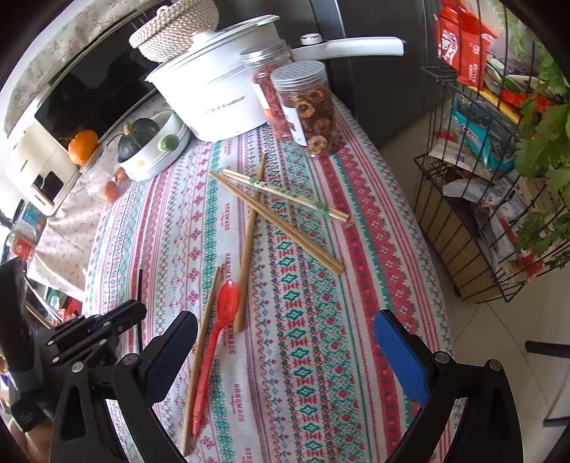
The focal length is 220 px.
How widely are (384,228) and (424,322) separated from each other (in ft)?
0.318

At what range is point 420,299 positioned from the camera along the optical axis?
0.161 m

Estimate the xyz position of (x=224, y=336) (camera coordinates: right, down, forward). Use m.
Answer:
(-0.063, 0.087, 0.204)

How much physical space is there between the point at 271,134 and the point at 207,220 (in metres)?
0.171

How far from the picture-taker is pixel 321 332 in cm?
18.1

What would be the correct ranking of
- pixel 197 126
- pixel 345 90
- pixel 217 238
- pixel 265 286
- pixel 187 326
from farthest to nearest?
pixel 345 90 > pixel 197 126 > pixel 217 238 > pixel 265 286 > pixel 187 326

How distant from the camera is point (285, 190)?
246mm

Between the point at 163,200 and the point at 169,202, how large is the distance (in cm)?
2.4

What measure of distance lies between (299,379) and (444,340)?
0.432 feet

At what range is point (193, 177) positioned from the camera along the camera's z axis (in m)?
0.325

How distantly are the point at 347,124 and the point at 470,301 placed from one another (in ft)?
1.355

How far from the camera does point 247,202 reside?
25.3 cm

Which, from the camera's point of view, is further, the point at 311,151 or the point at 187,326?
the point at 311,151

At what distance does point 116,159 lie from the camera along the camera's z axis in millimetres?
371

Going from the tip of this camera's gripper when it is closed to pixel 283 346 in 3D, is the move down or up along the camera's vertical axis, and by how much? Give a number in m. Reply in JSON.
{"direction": "down", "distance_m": 0.050}

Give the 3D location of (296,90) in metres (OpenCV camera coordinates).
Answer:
(0.010, -0.161, 0.178)

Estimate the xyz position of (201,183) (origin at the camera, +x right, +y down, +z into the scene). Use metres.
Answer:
(-0.132, -0.104, 0.310)

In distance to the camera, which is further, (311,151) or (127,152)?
(127,152)

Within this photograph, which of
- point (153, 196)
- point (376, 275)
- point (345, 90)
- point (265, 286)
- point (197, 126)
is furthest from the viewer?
point (345, 90)

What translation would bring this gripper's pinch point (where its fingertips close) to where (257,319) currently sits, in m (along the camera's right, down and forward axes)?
(-0.029, 0.030, 0.074)

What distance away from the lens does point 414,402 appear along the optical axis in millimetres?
125

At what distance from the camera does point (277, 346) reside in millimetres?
186

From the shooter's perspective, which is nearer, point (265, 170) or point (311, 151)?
point (311, 151)

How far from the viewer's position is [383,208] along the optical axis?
0.684 feet

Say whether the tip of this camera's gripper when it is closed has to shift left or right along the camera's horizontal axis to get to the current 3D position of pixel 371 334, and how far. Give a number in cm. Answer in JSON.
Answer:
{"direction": "right", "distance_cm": 6.9}

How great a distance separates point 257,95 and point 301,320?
0.301 meters

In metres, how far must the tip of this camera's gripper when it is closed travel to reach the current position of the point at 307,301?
0.070
